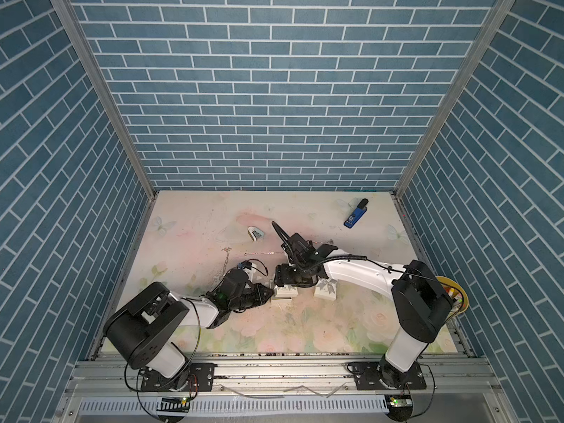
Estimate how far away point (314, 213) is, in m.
1.163
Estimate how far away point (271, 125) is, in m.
1.006
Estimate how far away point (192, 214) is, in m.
1.149
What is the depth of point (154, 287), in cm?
50.6
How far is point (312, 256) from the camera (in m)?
0.665
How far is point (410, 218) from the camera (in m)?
1.195
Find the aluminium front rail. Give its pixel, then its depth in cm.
(456, 376), 77.4 cm
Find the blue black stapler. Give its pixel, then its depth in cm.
(361, 208), 112.1 cm
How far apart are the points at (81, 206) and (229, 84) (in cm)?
61.6
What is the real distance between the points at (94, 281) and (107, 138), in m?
0.505
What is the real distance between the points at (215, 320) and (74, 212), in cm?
52.8
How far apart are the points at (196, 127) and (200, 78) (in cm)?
18.3
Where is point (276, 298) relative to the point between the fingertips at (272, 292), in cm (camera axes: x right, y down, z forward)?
1.1, 1.3, -1.6
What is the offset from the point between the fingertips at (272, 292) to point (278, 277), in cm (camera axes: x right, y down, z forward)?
1.6, -7.0, -8.1
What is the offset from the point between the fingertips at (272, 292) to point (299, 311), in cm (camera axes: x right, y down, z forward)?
9.2, 6.2, -0.4
